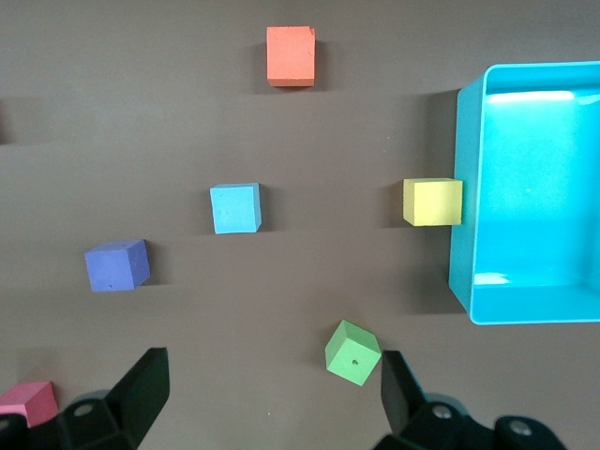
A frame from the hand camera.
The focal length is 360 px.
Q: Tracing a straight line with your finger from the green cube at (352, 353) toward the purple-indigo foam cube at (117, 264), do you move right or left?
A: left
Q: If a vertical line swept across the image from left to right, which would it hit last: the purple-indigo foam cube at (117, 264) or the orange foam cube at (291, 44)?
A: the orange foam cube
Q: Trimming the image upward from its lower edge, which of the orange foam cube at (291, 44) or the purple-indigo foam cube at (117, 264) is the first to be trimmed off?
A: the purple-indigo foam cube
